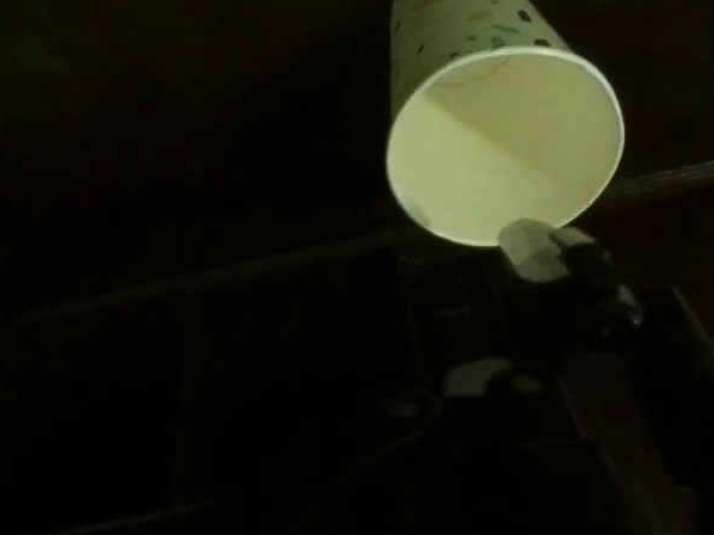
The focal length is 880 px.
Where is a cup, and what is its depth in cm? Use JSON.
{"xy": [505, 148], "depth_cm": 36.4}
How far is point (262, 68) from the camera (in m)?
0.40
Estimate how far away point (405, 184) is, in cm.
32.1
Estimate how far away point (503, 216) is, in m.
0.35
